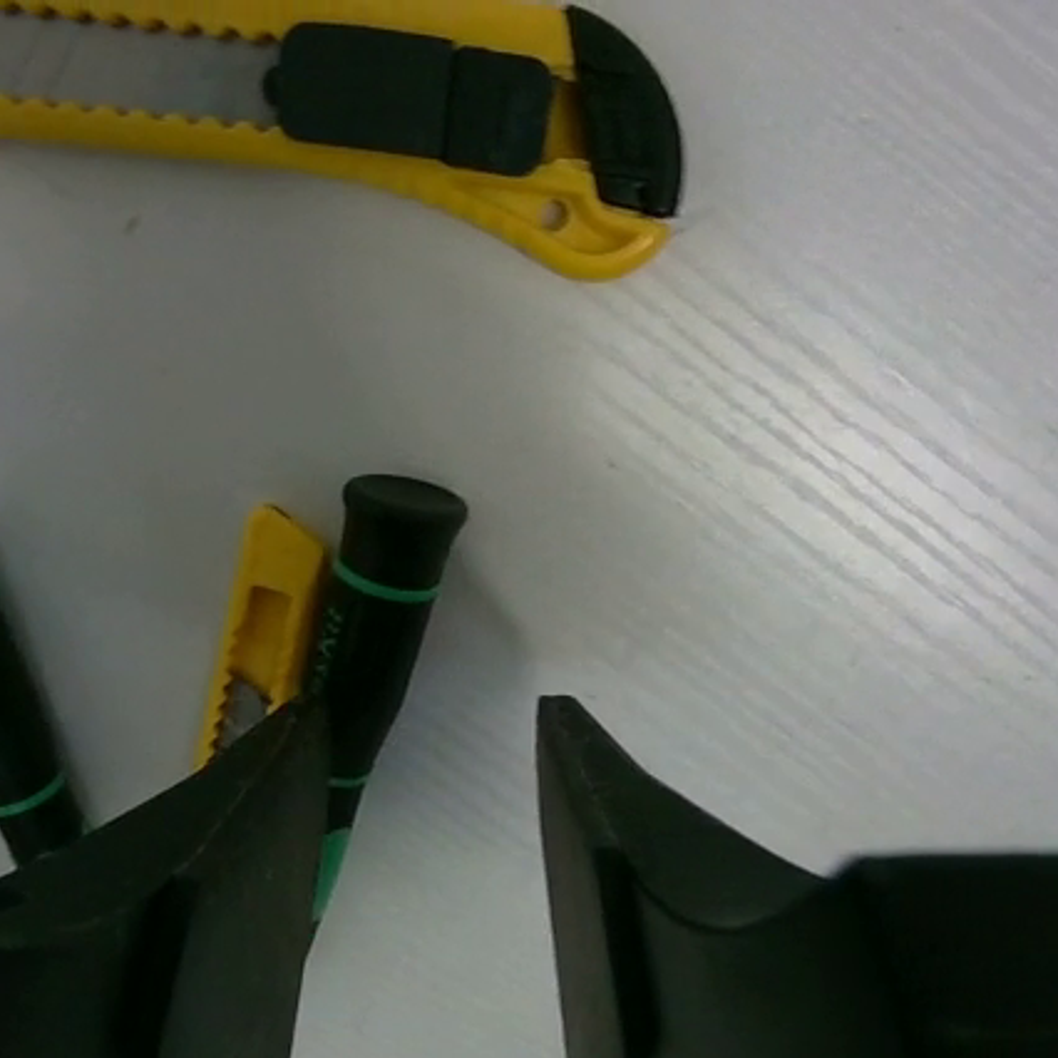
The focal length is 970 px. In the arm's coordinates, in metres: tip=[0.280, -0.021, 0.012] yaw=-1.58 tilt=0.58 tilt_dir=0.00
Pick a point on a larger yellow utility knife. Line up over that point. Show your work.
Larger yellow utility knife: pixel (520, 117)
Spot straight below the gripper: (434, 685)
Error right in the image ≈ 0.013 m
Error up in the image ≈ 0.083 m
Image right, in the arm's axes = (cos(yaw), sin(yaw)) = (cos(-1.58), sin(-1.58)) = (-0.009, -1.000)
Image up, in the arm's axes = (-sin(yaw), cos(yaw)) = (1.000, -0.009)
Move = error right * image right + error up * image up = 0.013 * (-0.009, -1.000) + 0.083 * (1.000, -0.009) = (0.083, -0.014) m
New position = tip + move = (0.280, -0.021) + (0.083, -0.014) = (0.363, -0.035) m
Distance to move = sqrt(0.083^2 + (-0.014)^2) = 0.084 m
Lined up already (within 0.02 m)? 0.084 >= 0.02, so no
